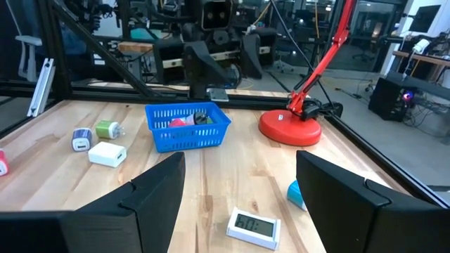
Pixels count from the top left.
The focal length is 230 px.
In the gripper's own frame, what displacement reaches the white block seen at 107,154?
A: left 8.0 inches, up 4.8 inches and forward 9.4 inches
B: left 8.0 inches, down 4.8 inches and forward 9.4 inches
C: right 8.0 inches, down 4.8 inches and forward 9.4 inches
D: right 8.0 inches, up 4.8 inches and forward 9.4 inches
B
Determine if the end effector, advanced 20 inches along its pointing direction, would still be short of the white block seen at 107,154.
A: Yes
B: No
B
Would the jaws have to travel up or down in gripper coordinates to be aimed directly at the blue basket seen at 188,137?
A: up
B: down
B
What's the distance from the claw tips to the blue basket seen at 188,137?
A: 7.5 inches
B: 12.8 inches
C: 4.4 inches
B
